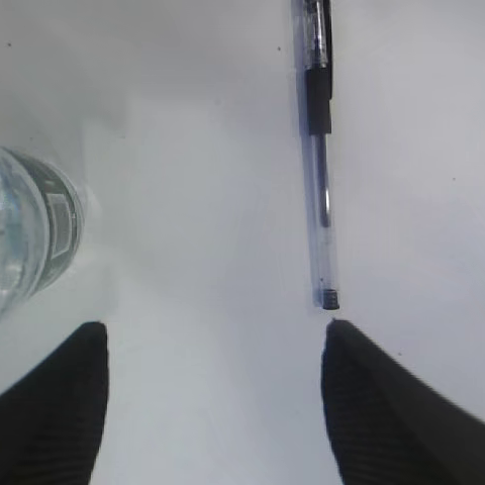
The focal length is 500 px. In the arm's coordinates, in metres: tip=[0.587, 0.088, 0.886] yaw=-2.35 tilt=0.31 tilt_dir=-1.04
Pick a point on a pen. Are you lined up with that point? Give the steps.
Pen: at (317, 17)
Going straight down, the gripper lands at: (192, 276)
Offset right in the picture ≈ 0.058 m
Offset up in the picture ≈ 0.122 m
Picture right, in the arm's axes = (cos(yaw), sin(yaw)) = (cos(-2.35), sin(-2.35)) = (-0.703, -0.711)
Picture up, in the arm's axes = (-sin(yaw), cos(yaw)) = (0.711, -0.703)
Move = offset right * picture right + offset up * picture up = 0.058 * (-0.703, -0.711) + 0.122 * (0.711, -0.703) = (0.046, -0.127) m
Goal = tip + move = (0.587, 0.088) + (0.046, -0.127) = (0.633, -0.039) m
Distance to move = sqrt(0.046^2 + (-0.127)^2) = 0.135 m
Lined up (within 0.02 m)? 0.135 >= 0.02, so no
